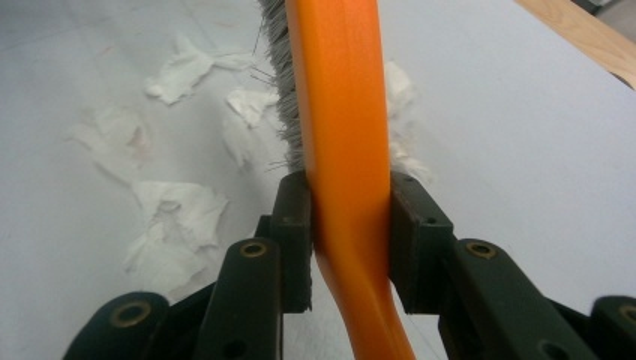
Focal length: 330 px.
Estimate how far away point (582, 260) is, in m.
0.217
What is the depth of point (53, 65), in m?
0.264
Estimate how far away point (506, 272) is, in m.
0.063
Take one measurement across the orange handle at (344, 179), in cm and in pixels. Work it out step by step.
Actual span ≈ 2.1 cm
Opposite edges: (311, 184), (388, 174)
Span in the image = √((388 − 311)² + (184 − 174)²) = 78 px
